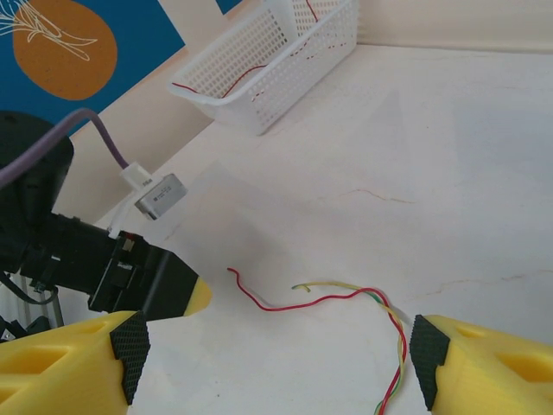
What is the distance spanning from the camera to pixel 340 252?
0.37 m

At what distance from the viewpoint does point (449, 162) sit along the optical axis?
1.272 feet

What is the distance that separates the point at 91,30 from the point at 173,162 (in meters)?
0.27

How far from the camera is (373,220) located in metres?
0.38

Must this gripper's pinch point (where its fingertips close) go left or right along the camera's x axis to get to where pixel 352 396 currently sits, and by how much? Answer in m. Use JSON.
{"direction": "right", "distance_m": 0.063}

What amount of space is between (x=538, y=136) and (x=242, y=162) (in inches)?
15.57

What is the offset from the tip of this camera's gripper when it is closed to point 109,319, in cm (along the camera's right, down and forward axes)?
(-4.3, -0.6, -1.0)

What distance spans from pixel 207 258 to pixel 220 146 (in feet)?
0.82

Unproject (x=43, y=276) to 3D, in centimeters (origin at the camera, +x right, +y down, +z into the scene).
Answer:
(-17.5, 5.2, 25.5)

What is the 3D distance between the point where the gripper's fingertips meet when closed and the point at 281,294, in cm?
28.4

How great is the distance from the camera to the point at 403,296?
0.32 metres

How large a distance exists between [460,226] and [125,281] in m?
0.31

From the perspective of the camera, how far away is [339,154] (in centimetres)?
47.8

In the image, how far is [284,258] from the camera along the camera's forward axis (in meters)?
0.40

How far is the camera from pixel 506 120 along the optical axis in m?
0.39

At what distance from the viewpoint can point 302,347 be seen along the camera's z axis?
32.3cm

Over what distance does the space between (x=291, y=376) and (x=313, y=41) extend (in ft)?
1.59

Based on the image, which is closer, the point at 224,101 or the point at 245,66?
the point at 224,101

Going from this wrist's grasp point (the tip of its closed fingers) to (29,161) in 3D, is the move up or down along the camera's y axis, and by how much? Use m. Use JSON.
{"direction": "up", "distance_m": 0.063}

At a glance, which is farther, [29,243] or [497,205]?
[497,205]

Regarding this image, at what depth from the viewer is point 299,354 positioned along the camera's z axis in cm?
32.0

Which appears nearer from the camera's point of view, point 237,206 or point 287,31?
point 237,206

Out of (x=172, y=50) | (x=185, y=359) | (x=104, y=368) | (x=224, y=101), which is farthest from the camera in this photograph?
(x=172, y=50)

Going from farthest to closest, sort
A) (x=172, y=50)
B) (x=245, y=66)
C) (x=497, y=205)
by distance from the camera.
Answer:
1. (x=245, y=66)
2. (x=172, y=50)
3. (x=497, y=205)

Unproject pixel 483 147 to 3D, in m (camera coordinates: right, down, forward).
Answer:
(0.237, -0.068, 0.382)

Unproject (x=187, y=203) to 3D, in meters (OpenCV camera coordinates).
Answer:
(-0.142, -0.006, 0.556)

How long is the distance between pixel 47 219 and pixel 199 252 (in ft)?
0.76
